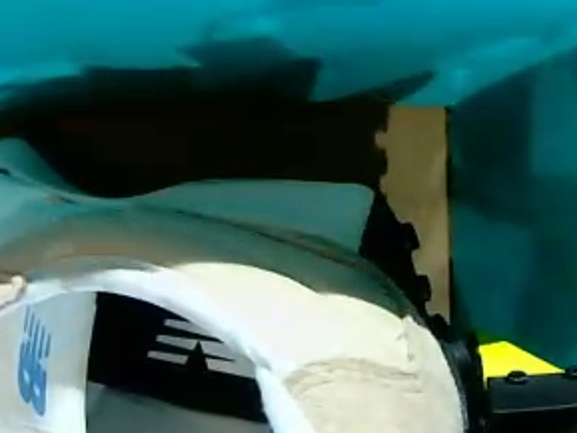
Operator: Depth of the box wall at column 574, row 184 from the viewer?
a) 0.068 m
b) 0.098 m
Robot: b) 0.098 m
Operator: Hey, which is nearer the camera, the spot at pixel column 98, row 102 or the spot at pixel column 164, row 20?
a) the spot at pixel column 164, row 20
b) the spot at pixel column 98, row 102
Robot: a) the spot at pixel column 164, row 20
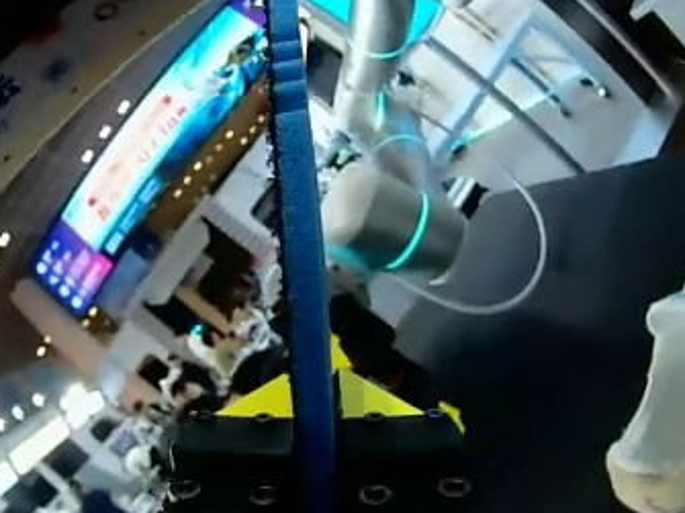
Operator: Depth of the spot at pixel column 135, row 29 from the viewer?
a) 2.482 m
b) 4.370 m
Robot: b) 4.370 m
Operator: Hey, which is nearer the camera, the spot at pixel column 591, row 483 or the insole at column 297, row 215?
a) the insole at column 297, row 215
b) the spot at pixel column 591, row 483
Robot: a) the insole at column 297, row 215
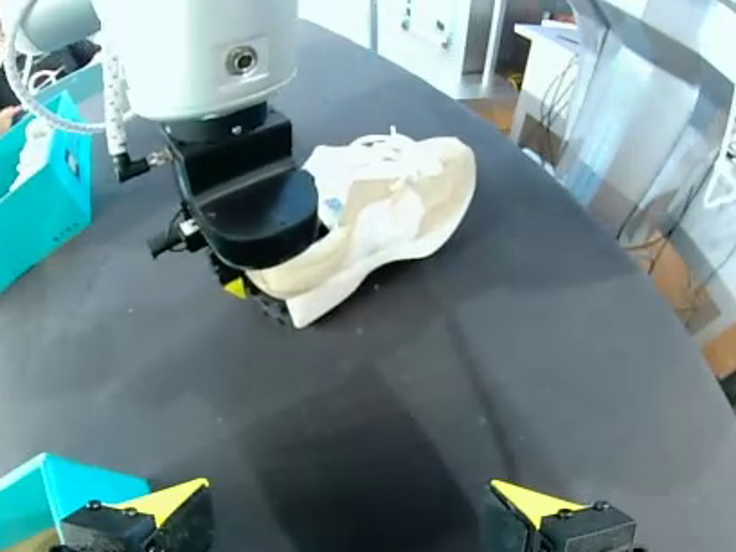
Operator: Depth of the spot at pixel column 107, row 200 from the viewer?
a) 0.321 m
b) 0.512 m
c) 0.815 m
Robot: b) 0.512 m
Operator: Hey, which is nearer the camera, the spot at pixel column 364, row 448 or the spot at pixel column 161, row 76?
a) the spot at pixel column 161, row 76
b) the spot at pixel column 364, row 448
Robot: a) the spot at pixel column 161, row 76
